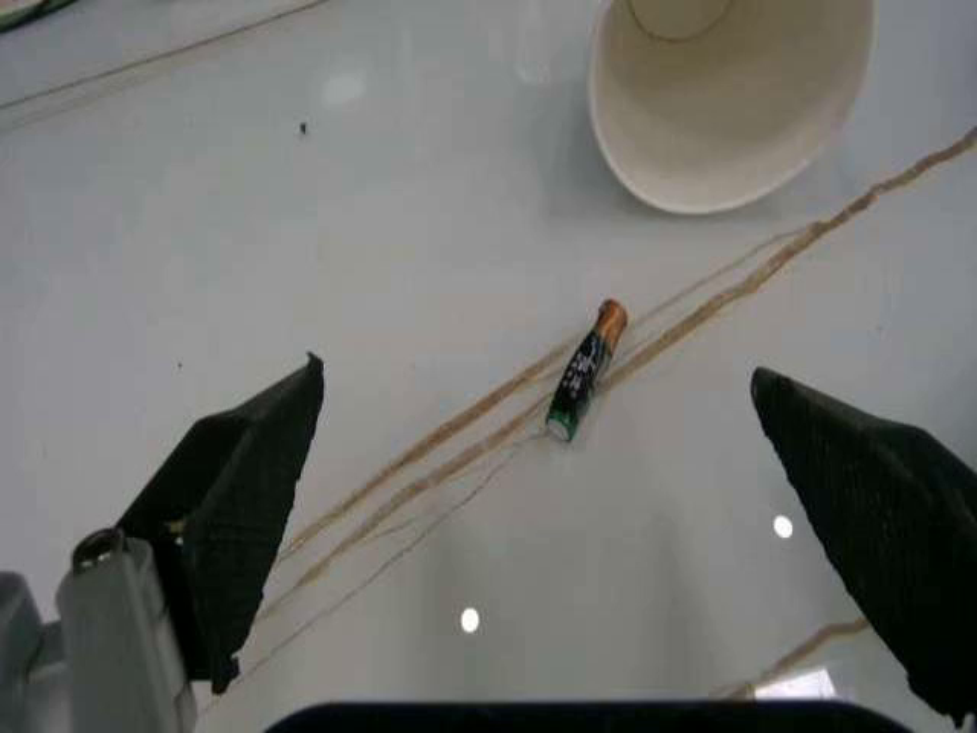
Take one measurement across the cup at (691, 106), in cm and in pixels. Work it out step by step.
Physical span ≈ 8.9 cm
Endpoints: (590, 106), (851, 106)
Span in pixels = 851 − 590 = 261 px
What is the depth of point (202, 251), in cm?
23.8
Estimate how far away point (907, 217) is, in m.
0.193
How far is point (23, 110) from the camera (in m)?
0.329
